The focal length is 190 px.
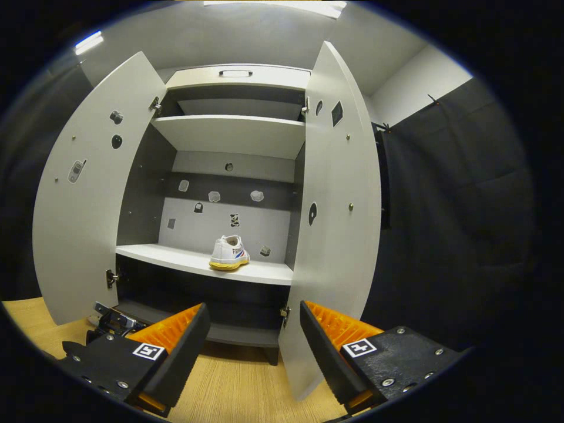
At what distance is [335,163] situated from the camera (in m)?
0.245

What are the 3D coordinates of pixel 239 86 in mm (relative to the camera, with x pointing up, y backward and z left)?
(454, -462, 113)

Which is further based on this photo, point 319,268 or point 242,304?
point 242,304

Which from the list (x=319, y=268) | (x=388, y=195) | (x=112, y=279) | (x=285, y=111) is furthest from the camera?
(x=388, y=195)

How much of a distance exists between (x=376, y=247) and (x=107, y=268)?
550mm

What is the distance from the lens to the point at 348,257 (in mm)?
179

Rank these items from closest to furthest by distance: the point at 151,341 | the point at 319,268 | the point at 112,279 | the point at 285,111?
the point at 151,341 → the point at 319,268 → the point at 112,279 → the point at 285,111

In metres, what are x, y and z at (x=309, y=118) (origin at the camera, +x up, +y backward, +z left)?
(0.258, -0.409, -0.078)

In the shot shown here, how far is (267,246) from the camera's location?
651mm

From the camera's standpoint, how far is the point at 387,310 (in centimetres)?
70.8

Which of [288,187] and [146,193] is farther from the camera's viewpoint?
[288,187]

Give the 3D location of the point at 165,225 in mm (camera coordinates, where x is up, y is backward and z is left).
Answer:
(-61, -613, 437)

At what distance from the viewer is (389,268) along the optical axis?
0.802 metres

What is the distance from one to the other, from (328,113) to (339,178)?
0.150 meters

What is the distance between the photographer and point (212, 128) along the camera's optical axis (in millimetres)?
490

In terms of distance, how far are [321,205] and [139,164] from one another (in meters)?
0.510

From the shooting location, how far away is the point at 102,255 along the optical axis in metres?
0.280

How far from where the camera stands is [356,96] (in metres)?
0.180

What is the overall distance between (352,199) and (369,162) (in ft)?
0.161

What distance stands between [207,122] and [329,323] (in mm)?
571

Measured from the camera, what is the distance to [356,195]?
0.183 meters

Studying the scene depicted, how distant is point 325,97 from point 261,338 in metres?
0.634
